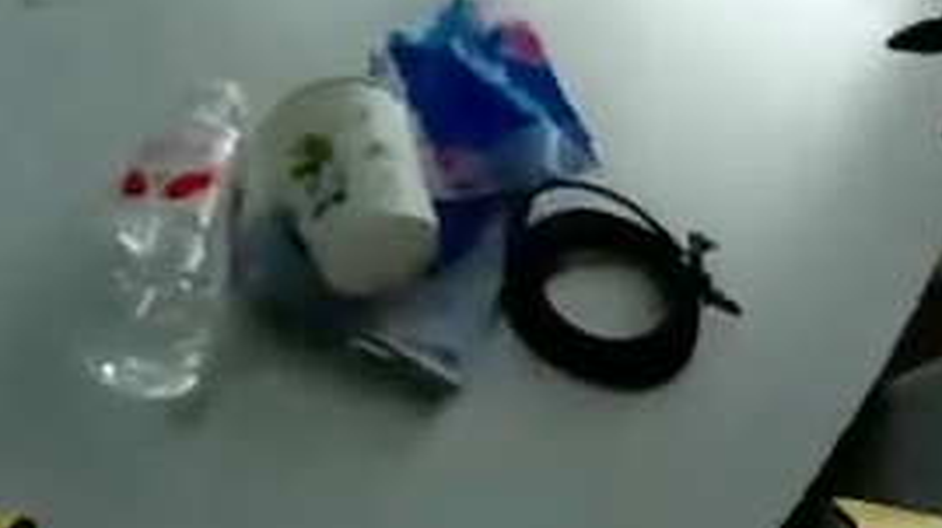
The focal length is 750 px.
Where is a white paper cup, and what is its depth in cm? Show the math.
Position in the image: (337, 145)
Edges: (317, 86), (369, 296)
Span in the image = √((369 - 317)² + (296 - 86)²) = 216 px
Real span ≈ 9.7 cm
Depth = focal length × real span / span in the image = 750 × 9.7 / 216 = 33.7 cm
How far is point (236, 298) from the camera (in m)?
0.333
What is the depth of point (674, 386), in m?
0.329
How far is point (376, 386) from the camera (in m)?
0.309
